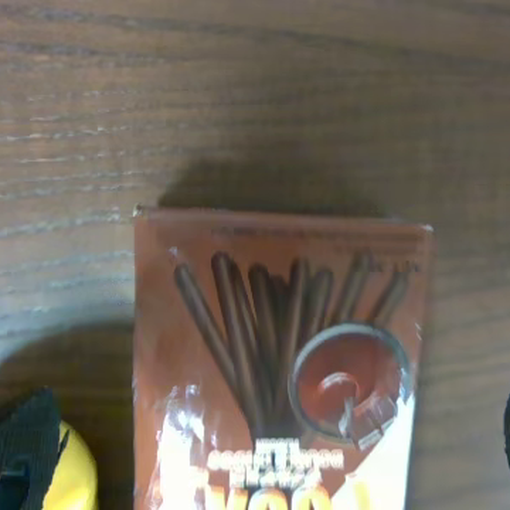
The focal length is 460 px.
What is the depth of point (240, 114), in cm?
13.9
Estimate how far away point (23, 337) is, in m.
0.145
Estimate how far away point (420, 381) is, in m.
0.151
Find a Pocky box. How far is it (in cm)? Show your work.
Pixel: (284, 303)
Edge pixels: (133, 359), (417, 362)
Size in the image = √((417 − 133)² + (362 − 359)²) = 284 px
True size ≈ 7.4 cm
Distance = focal length × true size ÷ size in the image = 460 × 7.4 ÷ 284 = 12.0 cm
